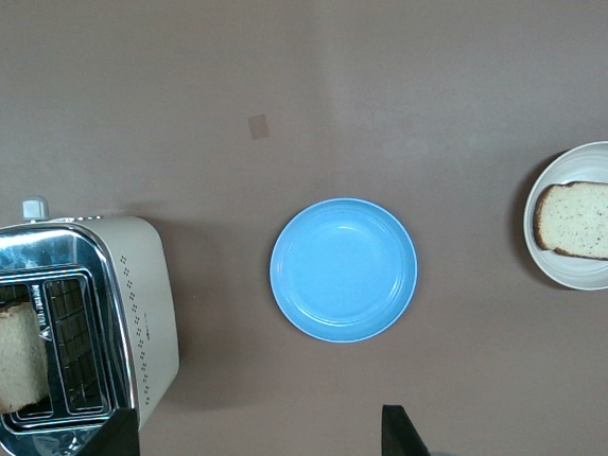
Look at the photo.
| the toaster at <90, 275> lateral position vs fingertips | 18.2 cm to the left. |
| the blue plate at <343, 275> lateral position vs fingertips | 8.5 cm to the right. |
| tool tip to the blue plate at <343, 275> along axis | 41.1 cm. |
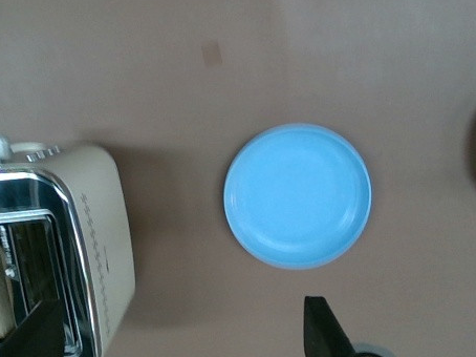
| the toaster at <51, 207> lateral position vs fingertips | 14.9 cm to the left. |
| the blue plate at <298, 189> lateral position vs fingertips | 13.0 cm to the right. |
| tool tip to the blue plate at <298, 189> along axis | 40.2 cm. |
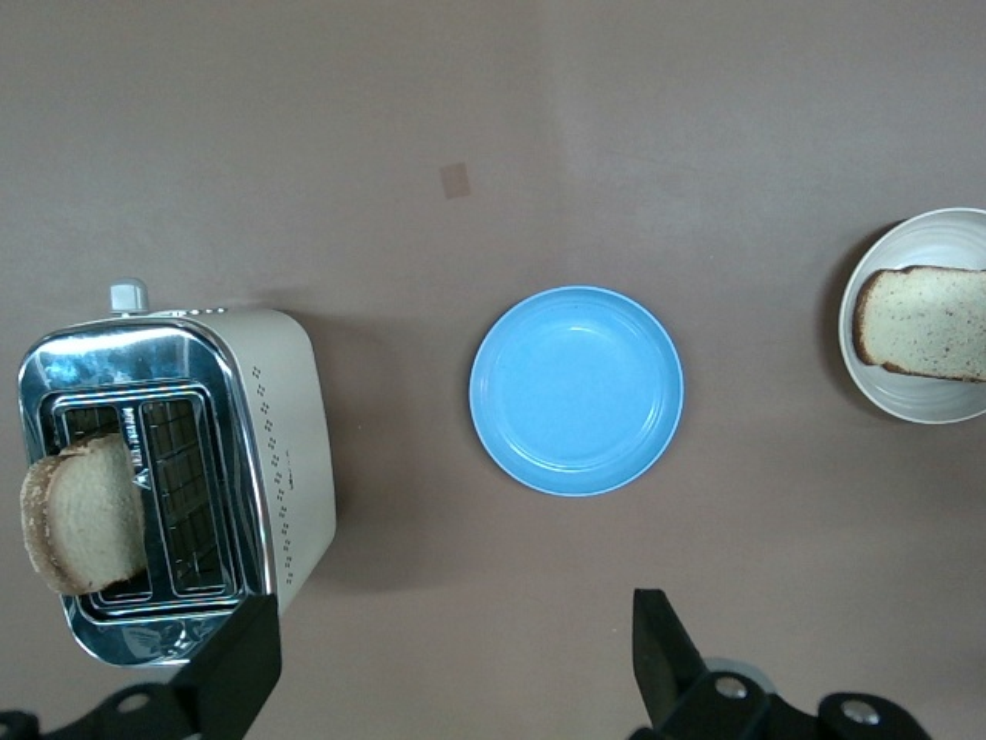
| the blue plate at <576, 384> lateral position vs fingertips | 8.5 cm to the right. |
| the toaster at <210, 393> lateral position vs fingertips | 18.1 cm to the left. |
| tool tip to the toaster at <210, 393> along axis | 23.4 cm. |
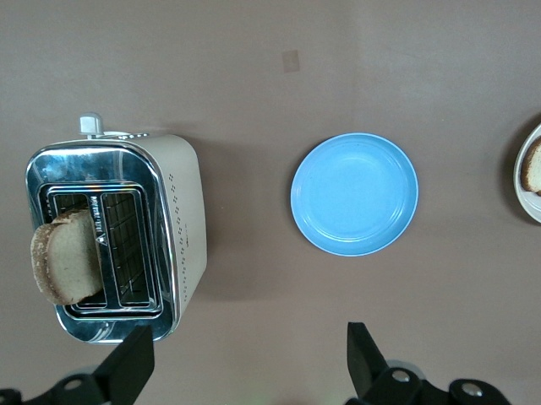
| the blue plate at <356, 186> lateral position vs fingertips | 14.2 cm to the right. |
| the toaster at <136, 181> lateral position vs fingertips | 13.5 cm to the left. |
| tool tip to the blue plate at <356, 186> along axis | 36.7 cm. |
